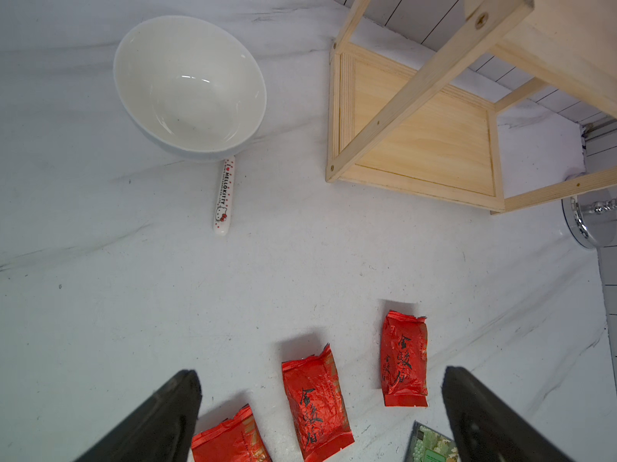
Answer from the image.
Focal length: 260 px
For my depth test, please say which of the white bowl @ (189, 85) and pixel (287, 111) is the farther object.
pixel (287, 111)

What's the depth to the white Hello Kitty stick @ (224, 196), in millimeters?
~270 millimeters

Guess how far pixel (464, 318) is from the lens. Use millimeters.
~367 millimeters

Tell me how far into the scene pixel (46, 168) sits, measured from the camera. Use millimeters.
~232 millimeters

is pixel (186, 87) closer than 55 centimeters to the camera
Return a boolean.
true

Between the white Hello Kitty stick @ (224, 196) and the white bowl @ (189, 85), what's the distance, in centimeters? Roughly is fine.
~11 centimeters

